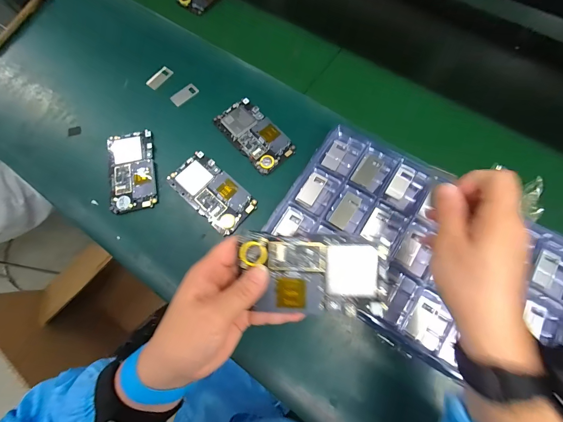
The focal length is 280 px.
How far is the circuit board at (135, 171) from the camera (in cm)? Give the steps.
Edges: (128, 134), (134, 211)
Physical size ≈ 11.4 cm
Size in the image = √((134 - 128)² + (211 - 134)²) = 77 px
Distance from the camera = focal length × physical size / size in the image = 280 × 11.4 / 77 = 41.5 cm
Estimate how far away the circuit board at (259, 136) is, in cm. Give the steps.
Edges: (230, 106), (282, 162)
Physical size ≈ 11.5 cm
Size in the image = √((282 - 230)² + (162 - 106)²) = 76 px
Distance from the camera = focal length × physical size / size in the image = 280 × 11.5 / 76 = 42.4 cm
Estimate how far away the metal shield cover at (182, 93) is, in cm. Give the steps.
Edges: (173, 103), (195, 86)
Physical size ≈ 4.5 cm
Size in the image = √((195 - 173)² + (103 - 86)²) = 28 px
Distance from the camera = focal length × physical size / size in the image = 280 × 4.5 / 28 = 45.0 cm
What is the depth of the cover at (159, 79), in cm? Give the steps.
Edges: (149, 87), (169, 68)
Physical size ≈ 4.4 cm
Size in the image = √((169 - 149)² + (87 - 68)²) = 28 px
Distance from the camera = focal length × physical size / size in the image = 280 × 4.4 / 28 = 44.0 cm
